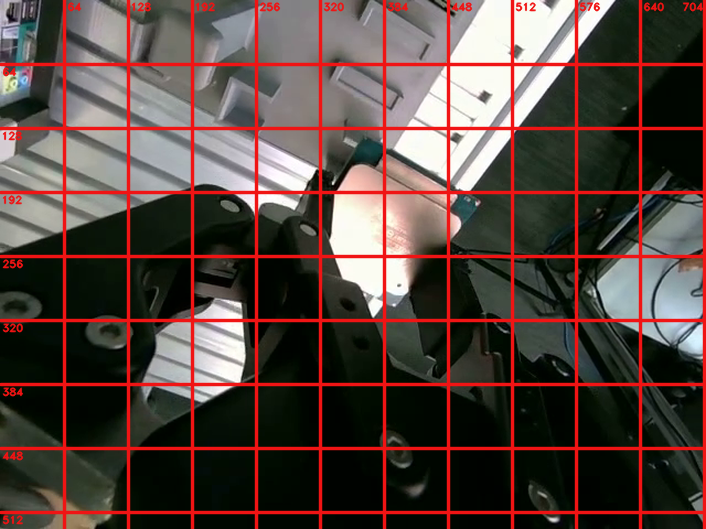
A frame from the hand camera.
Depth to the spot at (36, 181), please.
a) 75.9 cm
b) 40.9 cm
b) 40.9 cm
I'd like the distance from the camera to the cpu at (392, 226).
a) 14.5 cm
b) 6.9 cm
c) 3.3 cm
a) 14.5 cm
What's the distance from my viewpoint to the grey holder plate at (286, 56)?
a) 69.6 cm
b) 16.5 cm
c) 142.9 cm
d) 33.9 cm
d) 33.9 cm
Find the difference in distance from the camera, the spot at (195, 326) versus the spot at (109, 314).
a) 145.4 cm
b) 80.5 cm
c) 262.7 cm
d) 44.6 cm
d) 44.6 cm
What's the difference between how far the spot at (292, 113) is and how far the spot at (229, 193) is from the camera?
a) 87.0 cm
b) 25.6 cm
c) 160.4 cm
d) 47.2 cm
b) 25.6 cm
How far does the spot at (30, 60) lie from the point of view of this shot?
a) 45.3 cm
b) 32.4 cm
b) 32.4 cm
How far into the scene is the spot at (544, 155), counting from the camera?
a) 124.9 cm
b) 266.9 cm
a) 124.9 cm
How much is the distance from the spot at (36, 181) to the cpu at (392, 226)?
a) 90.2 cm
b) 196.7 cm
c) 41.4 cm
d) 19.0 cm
c) 41.4 cm
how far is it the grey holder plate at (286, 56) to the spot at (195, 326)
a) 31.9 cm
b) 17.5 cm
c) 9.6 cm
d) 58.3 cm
a) 31.9 cm
